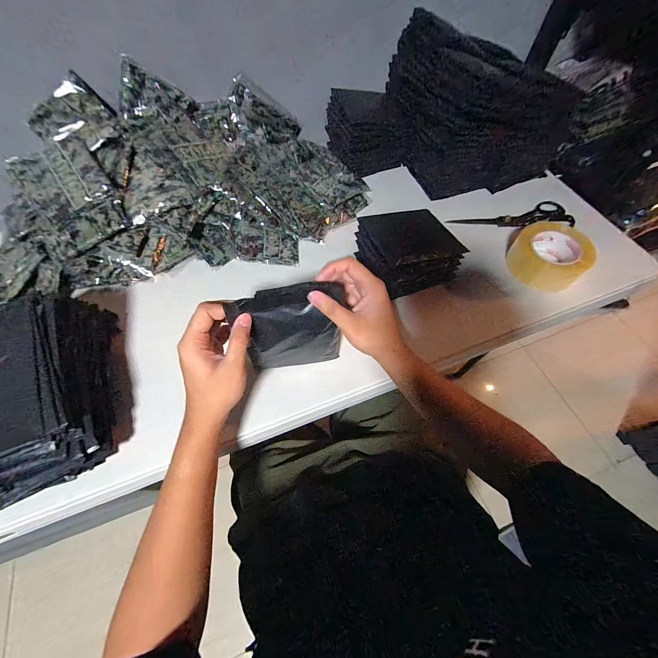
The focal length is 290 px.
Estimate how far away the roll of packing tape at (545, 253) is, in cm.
52.2
